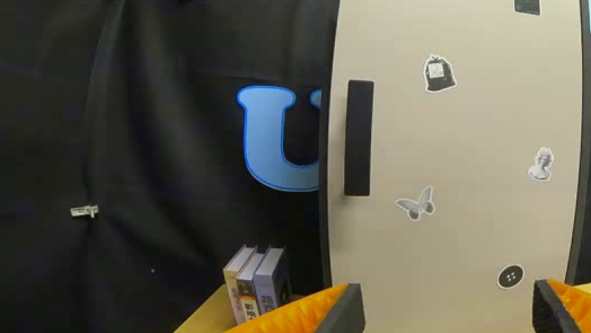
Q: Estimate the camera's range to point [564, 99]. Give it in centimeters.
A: That's 39.4 cm.
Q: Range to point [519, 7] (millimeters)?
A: I'd say 388 mm.
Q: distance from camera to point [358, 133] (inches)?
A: Roughly 17.8 in.
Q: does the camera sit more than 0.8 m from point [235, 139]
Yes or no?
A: yes
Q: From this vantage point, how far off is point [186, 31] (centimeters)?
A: Around 97.5 cm.
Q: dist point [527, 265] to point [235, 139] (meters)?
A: Around 0.783 m, point to point.
